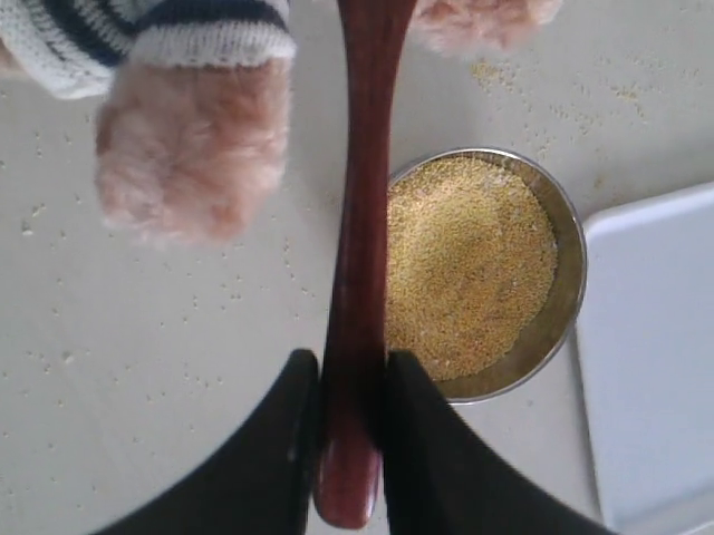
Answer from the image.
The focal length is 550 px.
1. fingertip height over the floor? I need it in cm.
approximately 22 cm
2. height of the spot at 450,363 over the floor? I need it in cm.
approximately 4 cm
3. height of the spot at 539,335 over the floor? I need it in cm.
approximately 5 cm
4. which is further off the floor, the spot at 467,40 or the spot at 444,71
the spot at 467,40
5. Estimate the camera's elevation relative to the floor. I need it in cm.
approximately 33 cm
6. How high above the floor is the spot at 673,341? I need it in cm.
approximately 0 cm
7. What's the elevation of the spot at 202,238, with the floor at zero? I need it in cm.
approximately 19 cm
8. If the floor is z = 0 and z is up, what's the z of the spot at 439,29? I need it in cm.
approximately 15 cm
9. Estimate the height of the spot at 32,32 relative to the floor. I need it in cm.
approximately 15 cm
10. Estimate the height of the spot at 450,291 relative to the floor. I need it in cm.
approximately 3 cm
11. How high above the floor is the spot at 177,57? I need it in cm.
approximately 17 cm
